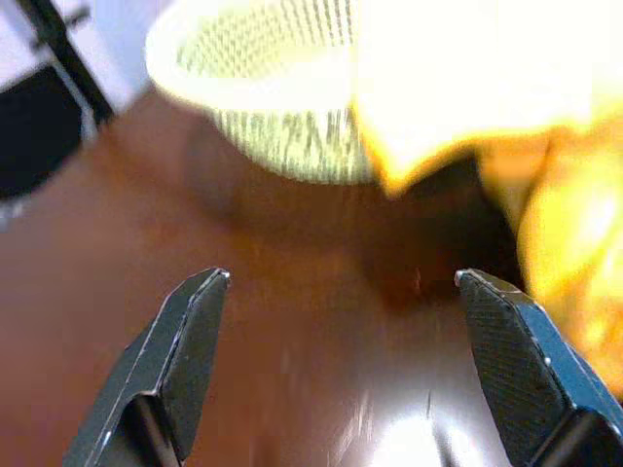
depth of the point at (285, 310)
approx. 8.9 inches
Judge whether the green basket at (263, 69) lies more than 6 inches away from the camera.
yes
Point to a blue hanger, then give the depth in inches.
not in view
